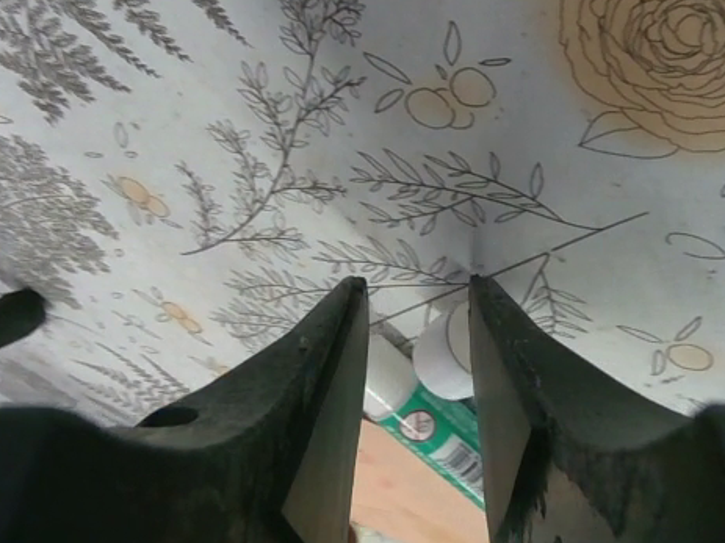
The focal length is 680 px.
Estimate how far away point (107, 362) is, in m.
0.304
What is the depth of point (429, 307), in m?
0.170
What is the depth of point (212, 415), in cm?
7.5
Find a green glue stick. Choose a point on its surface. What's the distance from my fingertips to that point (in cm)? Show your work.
Where the fingertips would meet: at (417, 293), depth ≈ 14.9 cm
Green glue stick: at (431, 424), depth ≈ 18.1 cm
Forward = object depth − fingertip depth = 18.1 − 14.9 = 3.2 cm
Right of the fingertips ≈ 0.3 cm
Down from the fingertips ≈ 3.9 cm
Total distance = √(forward² + right² + down²) = √(3.2² + 0.3² + 3.9²) = 5.1 cm
